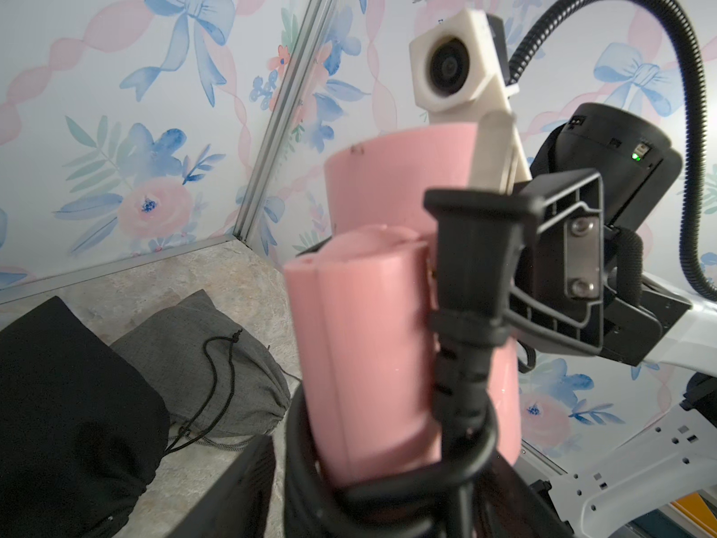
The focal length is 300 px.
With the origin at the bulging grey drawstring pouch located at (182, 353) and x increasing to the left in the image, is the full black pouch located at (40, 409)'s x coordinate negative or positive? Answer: positive
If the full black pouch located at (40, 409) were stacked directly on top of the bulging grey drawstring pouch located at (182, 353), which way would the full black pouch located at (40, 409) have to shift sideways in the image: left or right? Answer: right
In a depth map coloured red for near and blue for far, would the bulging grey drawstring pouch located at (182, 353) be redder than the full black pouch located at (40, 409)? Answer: no
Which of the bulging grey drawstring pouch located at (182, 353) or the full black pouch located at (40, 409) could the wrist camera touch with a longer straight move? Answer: the bulging grey drawstring pouch
